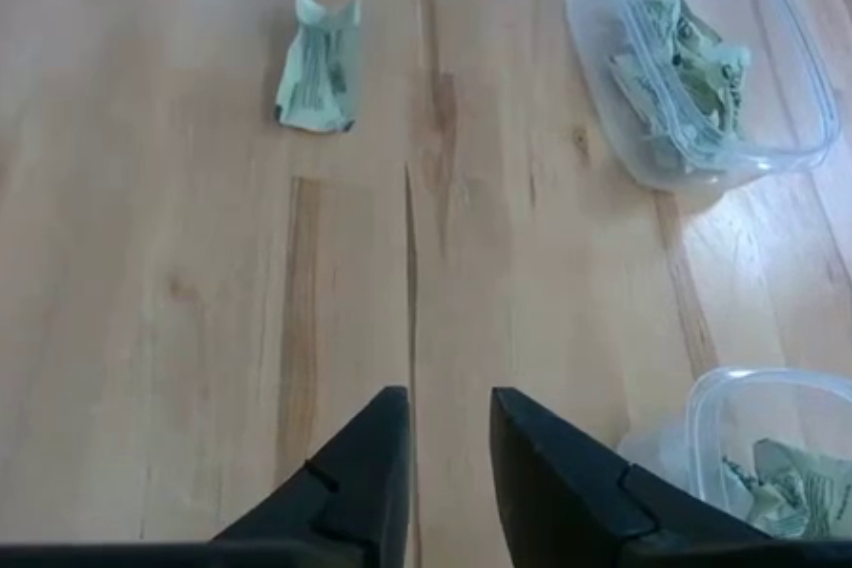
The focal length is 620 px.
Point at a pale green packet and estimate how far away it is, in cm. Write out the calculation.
Location: (317, 92)
Edge pixels: (286, 61), (358, 66)
Span in the image = sqrt((358 - 286)**2 + (66 - 61)**2) = 72 px
Physical span ~ 2.9 cm
Distance = focal length * physical span / span in the image = 620 * 2.9 / 72 = 25.0 cm
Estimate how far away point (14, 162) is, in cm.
19.2
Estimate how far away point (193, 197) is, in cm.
20.8
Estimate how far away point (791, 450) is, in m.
0.203
